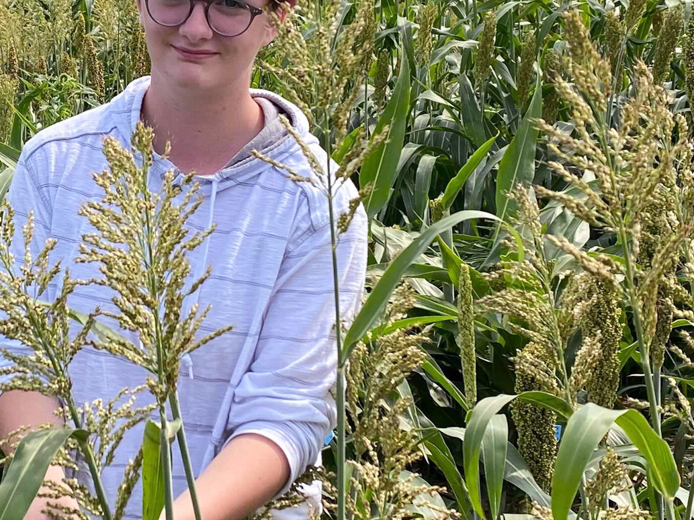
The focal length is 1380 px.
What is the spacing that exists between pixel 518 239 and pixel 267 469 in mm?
452

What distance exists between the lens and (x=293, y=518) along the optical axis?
220cm

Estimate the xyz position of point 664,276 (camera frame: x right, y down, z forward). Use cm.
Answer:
(27, 2, 123)

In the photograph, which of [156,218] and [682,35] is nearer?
[156,218]

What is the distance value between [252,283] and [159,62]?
1.25 ft

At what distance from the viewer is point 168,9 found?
213 centimetres

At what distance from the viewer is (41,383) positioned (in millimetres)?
1140

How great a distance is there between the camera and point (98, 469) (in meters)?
1.14

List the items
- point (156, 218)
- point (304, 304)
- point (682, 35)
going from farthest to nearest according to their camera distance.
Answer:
point (682, 35) → point (304, 304) → point (156, 218)

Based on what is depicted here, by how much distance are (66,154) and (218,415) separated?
51 centimetres

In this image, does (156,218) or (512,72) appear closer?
(156,218)

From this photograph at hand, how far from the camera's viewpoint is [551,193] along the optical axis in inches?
47.7

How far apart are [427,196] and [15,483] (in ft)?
9.44

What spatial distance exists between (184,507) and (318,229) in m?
0.48

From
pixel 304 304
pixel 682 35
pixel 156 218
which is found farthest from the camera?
pixel 682 35

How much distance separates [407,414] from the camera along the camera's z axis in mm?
1879

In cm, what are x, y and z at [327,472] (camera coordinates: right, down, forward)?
(-3, 28, 182)

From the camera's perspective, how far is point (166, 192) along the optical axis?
115 cm

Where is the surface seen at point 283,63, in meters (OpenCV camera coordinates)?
(-0.18, -0.55, 3.91)

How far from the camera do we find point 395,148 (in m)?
2.06

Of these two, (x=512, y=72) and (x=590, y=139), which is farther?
(x=512, y=72)

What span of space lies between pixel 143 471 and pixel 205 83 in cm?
107

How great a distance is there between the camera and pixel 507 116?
4.27 meters
